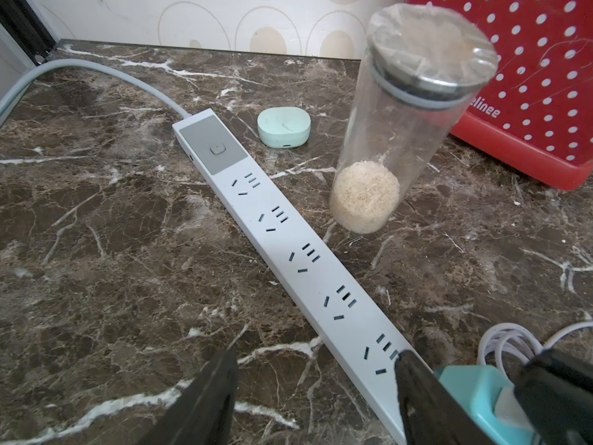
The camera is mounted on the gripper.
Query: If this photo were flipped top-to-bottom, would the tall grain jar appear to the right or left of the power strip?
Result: Right
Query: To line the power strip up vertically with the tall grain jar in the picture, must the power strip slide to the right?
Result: Yes
